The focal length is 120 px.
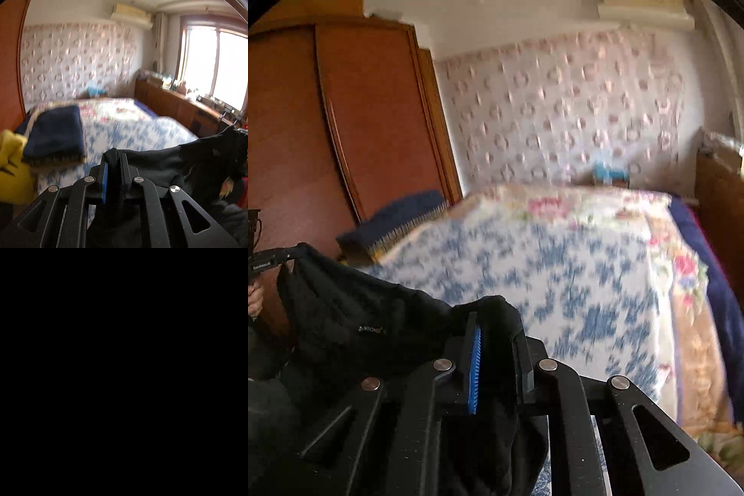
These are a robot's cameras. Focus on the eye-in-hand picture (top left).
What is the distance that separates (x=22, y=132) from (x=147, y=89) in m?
2.071

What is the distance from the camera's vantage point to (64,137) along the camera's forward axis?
266 mm

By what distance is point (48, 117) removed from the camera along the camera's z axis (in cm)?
32.9

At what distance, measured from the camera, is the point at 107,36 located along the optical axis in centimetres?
167.4

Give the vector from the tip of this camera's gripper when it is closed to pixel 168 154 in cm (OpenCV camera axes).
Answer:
(8.5, 0.9, 5.4)

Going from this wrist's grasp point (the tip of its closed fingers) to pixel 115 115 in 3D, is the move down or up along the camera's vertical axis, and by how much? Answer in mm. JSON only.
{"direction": "up", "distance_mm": 134}

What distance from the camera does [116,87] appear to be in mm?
2270

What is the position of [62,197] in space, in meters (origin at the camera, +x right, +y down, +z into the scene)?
(-0.039, 0.047, 0.057)

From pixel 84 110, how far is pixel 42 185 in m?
1.087

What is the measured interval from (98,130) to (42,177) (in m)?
0.278

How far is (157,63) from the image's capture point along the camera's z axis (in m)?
2.153

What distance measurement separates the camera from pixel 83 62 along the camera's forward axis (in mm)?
1751

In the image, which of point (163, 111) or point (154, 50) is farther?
point (154, 50)

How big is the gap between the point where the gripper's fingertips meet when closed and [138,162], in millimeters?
50

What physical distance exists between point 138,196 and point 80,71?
83.83 inches

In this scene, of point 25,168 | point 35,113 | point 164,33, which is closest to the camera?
point 25,168

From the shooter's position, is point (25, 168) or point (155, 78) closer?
point (25, 168)

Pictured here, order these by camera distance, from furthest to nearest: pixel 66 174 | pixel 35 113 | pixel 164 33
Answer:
1. pixel 164 33
2. pixel 35 113
3. pixel 66 174

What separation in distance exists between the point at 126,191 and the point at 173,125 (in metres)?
0.604

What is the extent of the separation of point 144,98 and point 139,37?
129.7 centimetres

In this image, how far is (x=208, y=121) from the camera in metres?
1.224

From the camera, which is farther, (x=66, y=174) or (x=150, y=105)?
(x=150, y=105)

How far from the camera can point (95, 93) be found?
1.978 meters

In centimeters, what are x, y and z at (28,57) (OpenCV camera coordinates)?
(-151.6, -113.0, 121.4)

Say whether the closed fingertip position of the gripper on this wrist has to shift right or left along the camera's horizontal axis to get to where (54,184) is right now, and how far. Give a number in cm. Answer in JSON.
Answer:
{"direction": "left", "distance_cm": 15.0}

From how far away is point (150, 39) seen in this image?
2024 millimetres

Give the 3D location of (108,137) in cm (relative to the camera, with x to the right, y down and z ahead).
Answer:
(-5.7, 4.9, 42.4)
